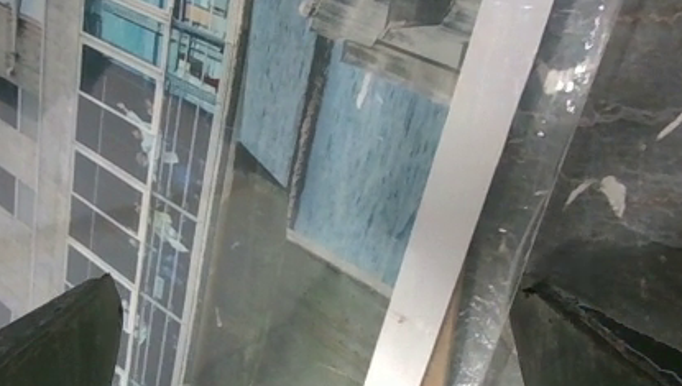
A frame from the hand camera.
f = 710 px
From the camera's viewpoint, the farther of the spot at pixel (513, 178) and the spot at pixel (276, 128) is the spot at pixel (276, 128).
Measured from the camera, the spot at pixel (439, 375) is 169 millimeters away.
Between the spot at pixel (33, 94) and the spot at pixel (658, 53), the distance is 195 millimeters.
In camera coordinates, the spot at pixel (217, 245) has a depth of 201 millimeters.
The distance from the camera to the spot at pixel (33, 94) is 239 millimeters.
Between the spot at pixel (153, 237) and the spot at pixel (658, 53), the nearer to the camera turns out to be the spot at pixel (658, 53).
The spot at pixel (439, 375) and the spot at pixel (217, 245) sit about 73 millimeters from each other.
Straight-line distance, the spot at pixel (153, 237) to the spot at pixel (513, 178): 117 millimeters.
